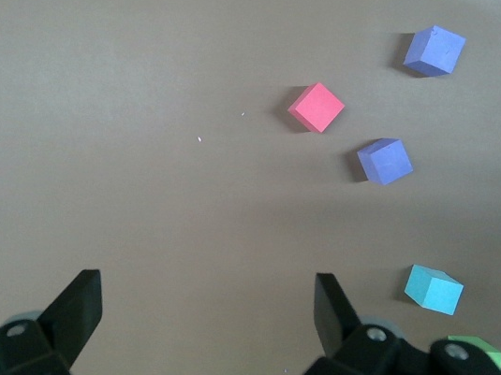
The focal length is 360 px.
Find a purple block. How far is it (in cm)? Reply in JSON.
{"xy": [435, 48], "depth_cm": 59.9}
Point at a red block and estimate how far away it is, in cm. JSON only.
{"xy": [316, 108], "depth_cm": 59.8}
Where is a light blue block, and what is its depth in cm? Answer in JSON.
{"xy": [433, 290], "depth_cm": 64.0}
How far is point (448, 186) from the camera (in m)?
0.685
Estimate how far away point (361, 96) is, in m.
0.661
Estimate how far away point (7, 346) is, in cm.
9.7
